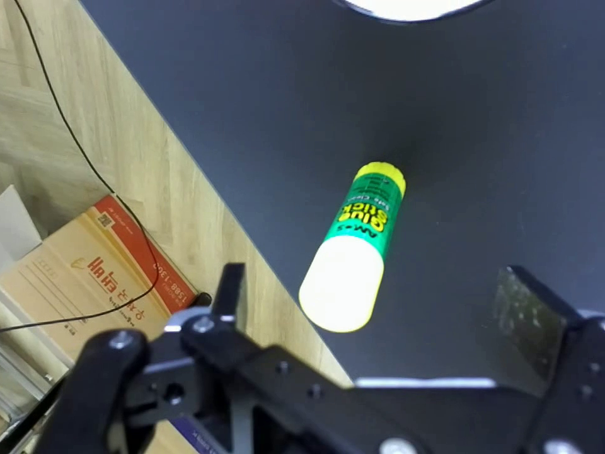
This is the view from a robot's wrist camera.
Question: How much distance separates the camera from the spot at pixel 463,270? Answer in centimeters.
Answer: 29.0 centimeters

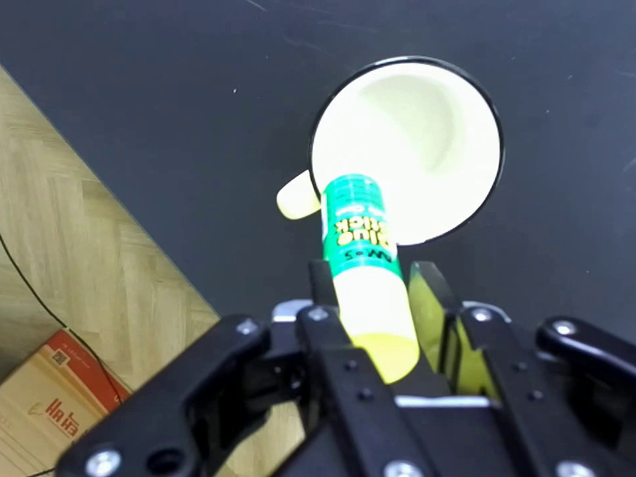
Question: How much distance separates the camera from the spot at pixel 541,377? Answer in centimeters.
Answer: 9.8 centimeters

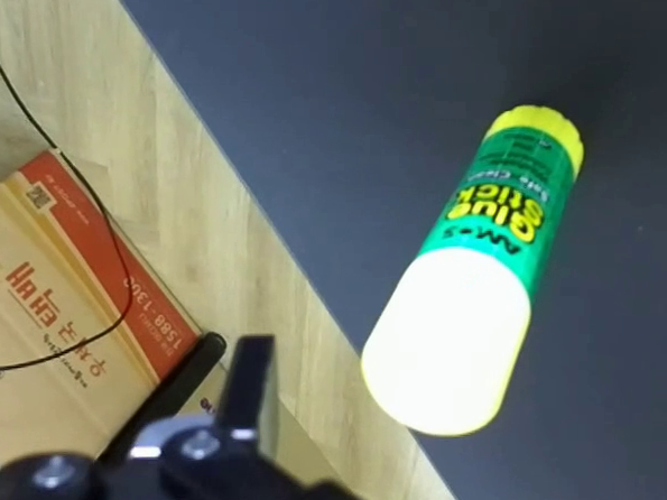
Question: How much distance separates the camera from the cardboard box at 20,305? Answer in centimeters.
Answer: 120.7 centimeters

